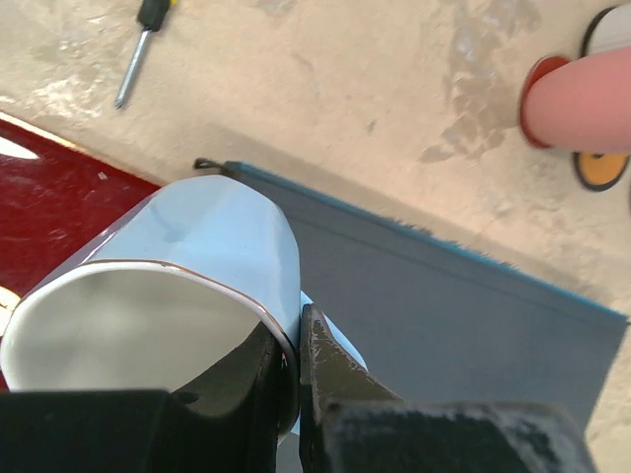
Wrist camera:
> Which is closer to where the photo was taken from, pixel <159, 170> or pixel <525, 69>?
Pixel <159, 170>
> How far is pixel <343, 276> from where the picture was taken?
28.3 cm
> Let me know the depth of pixel <481, 371>.
35.7 cm
> Report the depth value at pixel <105, 338>.
14.4 cm
